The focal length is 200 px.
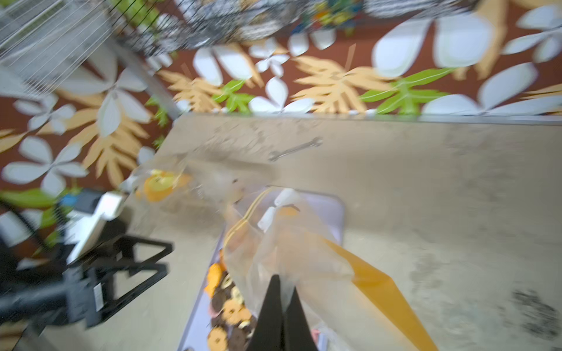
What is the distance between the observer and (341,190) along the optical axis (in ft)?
1.469

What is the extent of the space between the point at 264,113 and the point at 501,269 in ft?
2.071

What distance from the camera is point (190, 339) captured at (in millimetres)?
390

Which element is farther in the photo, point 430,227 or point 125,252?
point 430,227

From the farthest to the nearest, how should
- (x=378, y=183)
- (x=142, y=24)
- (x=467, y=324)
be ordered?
(x=142, y=24)
(x=378, y=183)
(x=467, y=324)

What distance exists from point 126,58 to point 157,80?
99 mm

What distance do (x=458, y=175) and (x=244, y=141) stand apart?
1.725ft

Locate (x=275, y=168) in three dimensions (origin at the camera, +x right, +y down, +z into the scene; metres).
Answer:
(-0.010, -0.015, 0.528)

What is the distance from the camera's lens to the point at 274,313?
7.0 cm

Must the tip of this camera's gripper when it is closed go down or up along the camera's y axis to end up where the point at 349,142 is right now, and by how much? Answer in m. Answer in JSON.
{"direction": "up", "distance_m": 0.128}

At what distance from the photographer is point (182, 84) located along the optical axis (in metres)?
0.701

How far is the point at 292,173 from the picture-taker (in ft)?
1.665

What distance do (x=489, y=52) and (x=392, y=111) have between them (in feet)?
0.631

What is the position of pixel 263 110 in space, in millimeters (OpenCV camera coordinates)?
(-55, -206, 677)

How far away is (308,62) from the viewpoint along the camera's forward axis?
0.485 m

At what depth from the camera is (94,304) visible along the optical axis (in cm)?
22.1

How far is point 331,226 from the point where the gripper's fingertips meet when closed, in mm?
339

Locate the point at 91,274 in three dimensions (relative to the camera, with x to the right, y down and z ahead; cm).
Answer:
(-21.1, 10.4, 22.1)

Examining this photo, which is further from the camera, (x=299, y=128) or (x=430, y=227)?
(x=299, y=128)

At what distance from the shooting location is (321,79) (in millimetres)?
512

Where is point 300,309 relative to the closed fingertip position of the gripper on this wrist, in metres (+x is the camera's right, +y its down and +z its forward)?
(0.007, -0.005, -0.024)

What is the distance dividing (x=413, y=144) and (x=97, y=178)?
2.945 ft

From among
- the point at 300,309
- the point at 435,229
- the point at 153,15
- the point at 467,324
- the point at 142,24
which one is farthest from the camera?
the point at 142,24

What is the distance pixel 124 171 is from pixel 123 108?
0.655 ft

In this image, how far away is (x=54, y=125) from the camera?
1.700 ft

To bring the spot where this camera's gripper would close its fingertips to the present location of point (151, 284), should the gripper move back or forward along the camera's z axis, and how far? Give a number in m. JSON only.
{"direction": "forward", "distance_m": 0.162}
